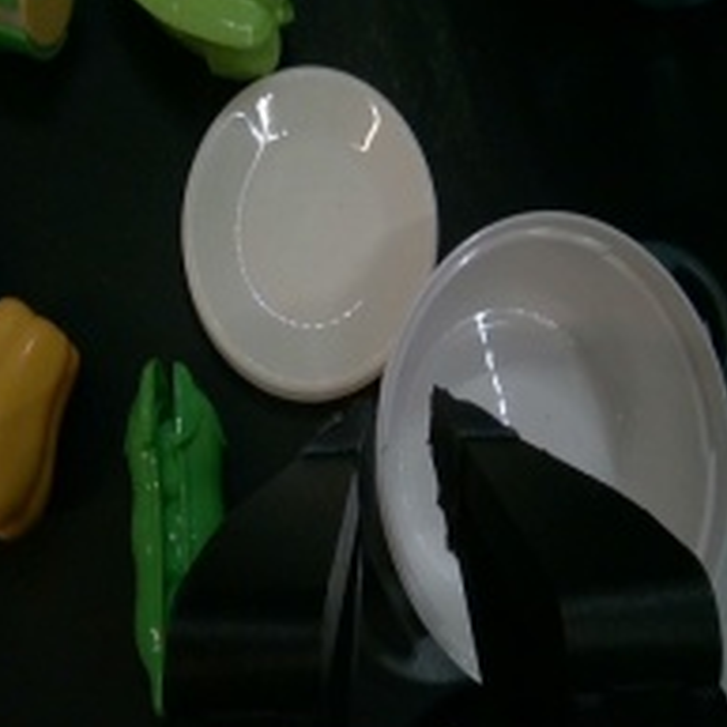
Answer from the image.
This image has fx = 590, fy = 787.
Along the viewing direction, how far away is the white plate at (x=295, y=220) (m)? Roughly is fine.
0.23 m
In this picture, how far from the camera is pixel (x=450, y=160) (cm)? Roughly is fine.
24 cm
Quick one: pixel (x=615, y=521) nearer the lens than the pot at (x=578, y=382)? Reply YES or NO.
YES
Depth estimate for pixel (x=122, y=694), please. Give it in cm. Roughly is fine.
21 cm
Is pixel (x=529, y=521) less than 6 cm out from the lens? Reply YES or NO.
NO
